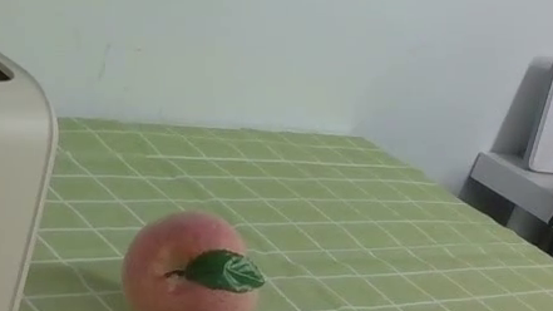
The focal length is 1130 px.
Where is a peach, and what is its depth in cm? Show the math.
Location: (191, 276)
Opposite edges: (132, 310), (244, 246)
Size in pixels = √((244 - 132)² + (310 - 246)²) = 129 px
Physical size ≈ 7.2 cm
Depth = focal length × physical size / size in pixels = 1130 × 7.2 / 129 = 63.1 cm
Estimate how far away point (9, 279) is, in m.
0.479
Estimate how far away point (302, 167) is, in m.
1.050
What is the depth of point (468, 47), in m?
1.302
